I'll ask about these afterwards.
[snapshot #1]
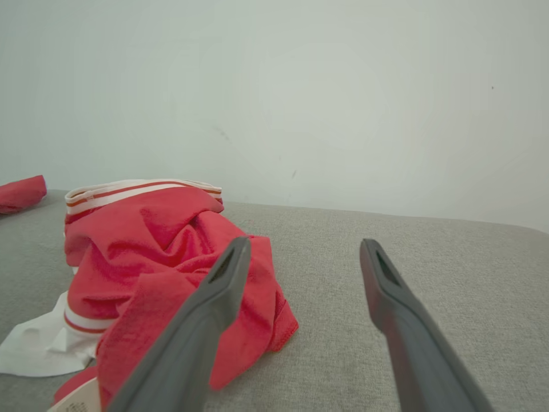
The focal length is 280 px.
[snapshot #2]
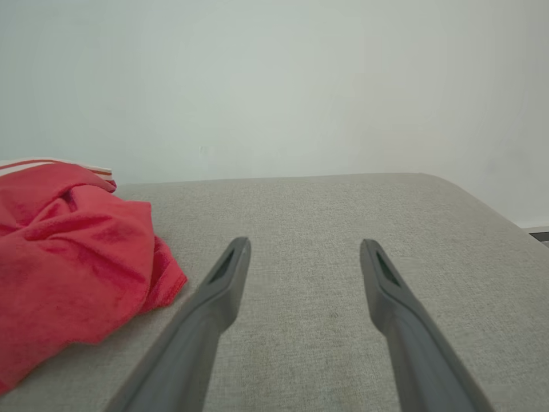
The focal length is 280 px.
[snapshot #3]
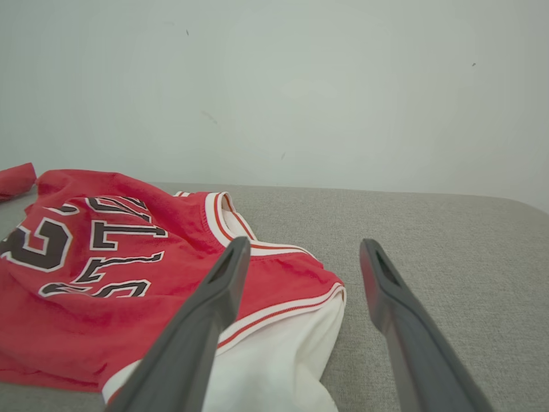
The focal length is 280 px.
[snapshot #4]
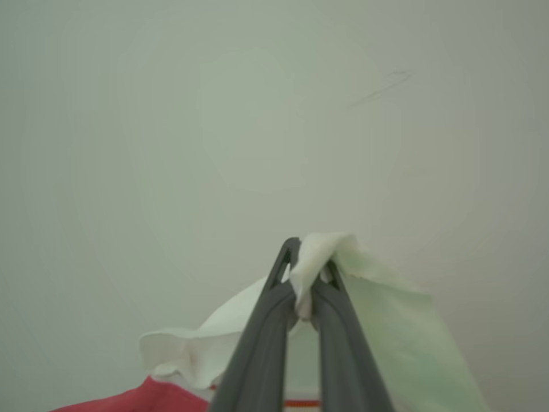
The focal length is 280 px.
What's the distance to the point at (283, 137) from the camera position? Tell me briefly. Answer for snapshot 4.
Looks like 36.3 centimeters.
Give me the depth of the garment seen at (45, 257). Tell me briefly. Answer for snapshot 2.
15.9 centimeters, roughly.
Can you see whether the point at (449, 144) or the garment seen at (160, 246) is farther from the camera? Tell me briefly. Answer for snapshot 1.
The point at (449, 144) is farther.
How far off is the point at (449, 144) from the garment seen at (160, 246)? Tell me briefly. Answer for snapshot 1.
Around 53.5 centimeters, point to point.
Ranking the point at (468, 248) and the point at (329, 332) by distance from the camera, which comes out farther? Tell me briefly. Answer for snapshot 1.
The point at (468, 248) is more distant.
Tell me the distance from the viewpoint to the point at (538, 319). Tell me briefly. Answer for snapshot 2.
Depth: 19.1 centimeters.
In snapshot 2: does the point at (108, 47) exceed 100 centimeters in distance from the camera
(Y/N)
N
